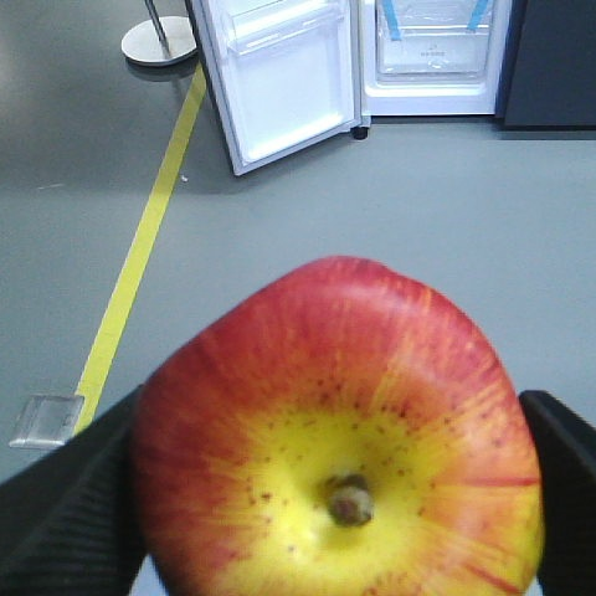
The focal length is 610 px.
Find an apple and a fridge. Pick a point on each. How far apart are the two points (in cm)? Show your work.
Apple: pixel (332, 446), depth ≈ 9.8 cm
Fridge: pixel (302, 71), depth ≈ 146.1 cm
Offset in the image plane ≈ 53.1 cm
Depth offset = 146.1 − 9.8 = 136.3 cm
Straight-line distance = √(offset in the image plane² + depth offset²) = √(53.1² + 136.3²) = 146.3 cm
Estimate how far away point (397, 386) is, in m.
0.097
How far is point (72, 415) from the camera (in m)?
1.231
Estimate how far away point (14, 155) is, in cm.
176.2
